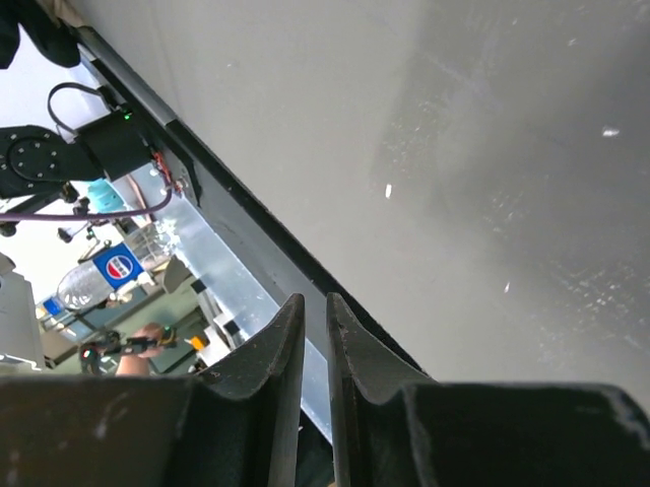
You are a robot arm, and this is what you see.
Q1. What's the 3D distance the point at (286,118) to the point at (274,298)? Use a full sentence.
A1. Taking depth into account, the point at (286,118) and the point at (274,298) are 25.8 cm apart.

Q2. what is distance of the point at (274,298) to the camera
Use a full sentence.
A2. The distance from the camera to the point at (274,298) is 42.9 cm.

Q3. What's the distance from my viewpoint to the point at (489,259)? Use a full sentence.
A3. The range from the camera to the point at (489,259) is 14.9 cm.

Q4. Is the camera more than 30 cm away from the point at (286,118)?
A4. No

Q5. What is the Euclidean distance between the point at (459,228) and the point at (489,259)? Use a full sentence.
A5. The segment joining the point at (459,228) and the point at (489,259) has a length of 1.6 cm.

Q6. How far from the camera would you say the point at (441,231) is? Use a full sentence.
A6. In camera coordinates, the point at (441,231) has a depth of 16.1 cm.

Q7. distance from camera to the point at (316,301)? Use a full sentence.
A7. Measured from the camera, the point at (316,301) is 33.6 cm away.

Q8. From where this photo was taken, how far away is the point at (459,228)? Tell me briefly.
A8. The point at (459,228) is at a depth of 15.2 cm.

